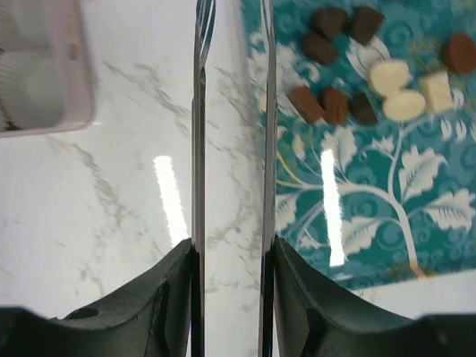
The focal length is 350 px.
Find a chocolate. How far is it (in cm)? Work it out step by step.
Location: (317, 48)
Edges: (302, 39), (335, 60)
Size in the image = √((335 - 302)² + (60 - 39)²) = 39 px
True size ≈ 3.3 cm
Distance from the camera = focal length × true size / size in the image = 350 × 3.3 / 39 = 29.6 cm
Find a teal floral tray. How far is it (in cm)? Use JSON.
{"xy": [393, 202], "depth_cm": 35.5}
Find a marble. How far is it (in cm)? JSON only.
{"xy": [56, 218], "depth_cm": 34.9}
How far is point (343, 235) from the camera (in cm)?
36.1
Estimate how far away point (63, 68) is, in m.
0.265
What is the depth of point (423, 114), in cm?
33.6
